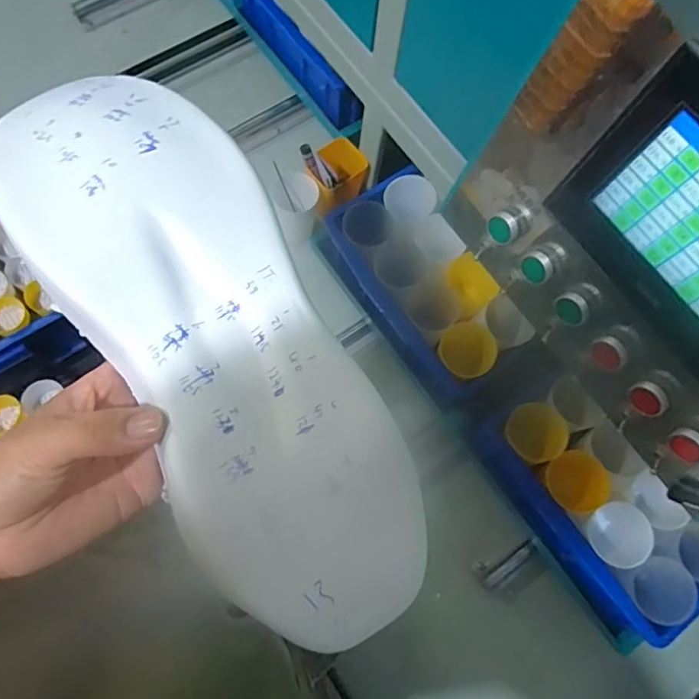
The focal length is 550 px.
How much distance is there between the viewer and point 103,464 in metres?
0.280

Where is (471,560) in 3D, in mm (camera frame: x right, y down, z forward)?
(153, 264, 713)

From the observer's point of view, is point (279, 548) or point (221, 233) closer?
point (279, 548)

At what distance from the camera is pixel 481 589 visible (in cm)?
70.5

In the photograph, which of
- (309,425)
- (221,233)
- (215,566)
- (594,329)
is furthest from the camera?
(594,329)

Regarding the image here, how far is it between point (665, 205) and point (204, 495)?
1.075 feet

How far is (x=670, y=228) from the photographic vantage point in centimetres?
36.2

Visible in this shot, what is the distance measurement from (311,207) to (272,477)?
1.818ft

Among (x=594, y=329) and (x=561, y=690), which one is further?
(x=561, y=690)

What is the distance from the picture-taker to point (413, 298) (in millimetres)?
634

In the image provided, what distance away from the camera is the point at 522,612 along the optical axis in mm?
706

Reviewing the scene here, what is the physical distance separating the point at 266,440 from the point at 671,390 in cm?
34.0

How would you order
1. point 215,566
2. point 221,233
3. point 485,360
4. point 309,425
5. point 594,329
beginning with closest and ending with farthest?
point 215,566 < point 309,425 < point 221,233 < point 594,329 < point 485,360

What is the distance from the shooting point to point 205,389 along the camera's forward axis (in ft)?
0.799

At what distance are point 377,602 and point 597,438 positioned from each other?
460 millimetres

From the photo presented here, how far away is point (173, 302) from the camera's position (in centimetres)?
25.7

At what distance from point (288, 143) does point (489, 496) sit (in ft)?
1.975

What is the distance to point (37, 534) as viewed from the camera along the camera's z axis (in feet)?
0.829

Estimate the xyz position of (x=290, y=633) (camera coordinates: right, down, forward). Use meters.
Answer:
(-0.024, 0.115, 0.228)

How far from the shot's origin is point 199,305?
0.261 m

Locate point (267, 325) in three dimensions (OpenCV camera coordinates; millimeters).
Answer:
(-39, -11, 259)

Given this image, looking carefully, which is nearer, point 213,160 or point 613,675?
point 213,160

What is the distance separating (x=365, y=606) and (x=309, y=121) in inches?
31.10
